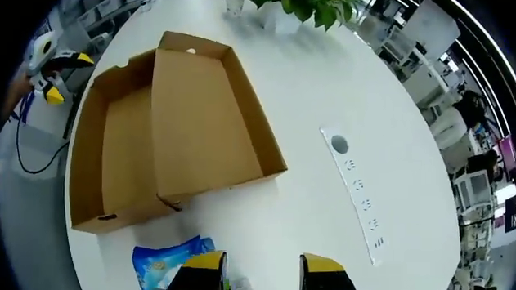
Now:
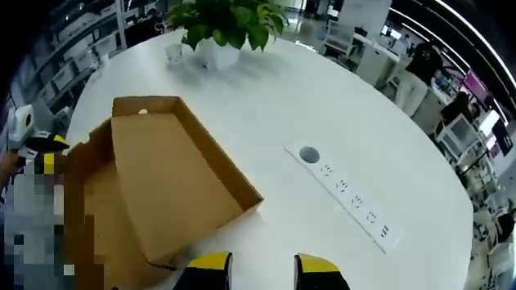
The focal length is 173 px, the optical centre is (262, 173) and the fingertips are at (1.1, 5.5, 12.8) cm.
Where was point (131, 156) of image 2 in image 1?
[169, 90]
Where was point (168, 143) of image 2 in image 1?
[210, 87]
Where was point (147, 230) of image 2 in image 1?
[165, 165]
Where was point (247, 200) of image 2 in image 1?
[270, 166]
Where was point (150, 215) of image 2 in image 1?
[173, 151]
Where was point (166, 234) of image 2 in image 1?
[183, 174]
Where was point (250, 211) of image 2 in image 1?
[269, 177]
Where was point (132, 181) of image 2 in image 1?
[164, 114]
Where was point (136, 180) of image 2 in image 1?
[168, 115]
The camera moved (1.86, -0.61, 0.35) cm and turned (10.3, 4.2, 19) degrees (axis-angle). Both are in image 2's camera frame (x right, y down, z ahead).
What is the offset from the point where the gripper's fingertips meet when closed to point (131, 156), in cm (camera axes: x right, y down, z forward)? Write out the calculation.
In image 1: (169, 90)
Lens distortion: too large to triangulate
Depth ≈ 20.1 cm
Right of the camera ≈ -19.4 cm
Down from the camera ≈ -2.5 cm
Offset = (right, down, depth) - fingertips = (-19.4, -2.5, 20.1) - (1.1, 5.5, 12.8) = (-20.5, -8.0, 7.3) cm
If I closed now, would that point be between the fingertips? no
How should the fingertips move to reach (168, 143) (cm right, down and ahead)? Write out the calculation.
In image 1: (210, 87)
Lens distortion: too large to triangulate
Depth ≈ 26.6 cm
Right of the camera ≈ -16.3 cm
Down from the camera ≈ -5.2 cm
Offset = (right, down, depth) - fingertips = (-16.3, -5.2, 26.6) - (1.1, 5.5, 12.8) = (-17.4, -10.7, 13.8) cm
If I closed now, would that point be between the fingertips? no
